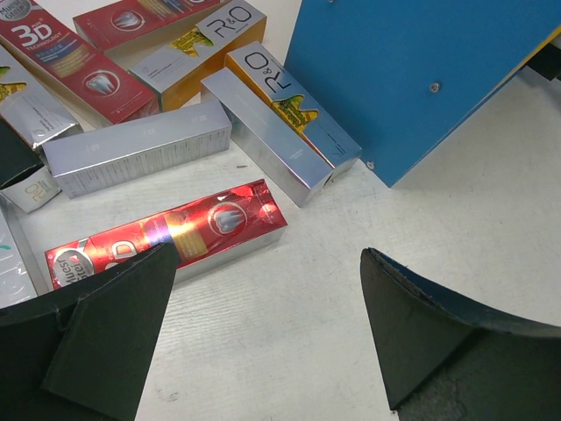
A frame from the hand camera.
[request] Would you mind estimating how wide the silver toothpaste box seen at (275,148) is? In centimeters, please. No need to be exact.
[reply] 5 cm
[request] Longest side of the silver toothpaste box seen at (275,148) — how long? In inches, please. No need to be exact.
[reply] 7 in
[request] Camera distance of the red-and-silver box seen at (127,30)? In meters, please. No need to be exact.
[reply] 0.38 m
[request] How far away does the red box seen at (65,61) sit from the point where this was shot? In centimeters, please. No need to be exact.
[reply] 34 cm
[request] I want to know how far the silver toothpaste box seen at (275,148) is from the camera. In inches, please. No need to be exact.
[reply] 14 in
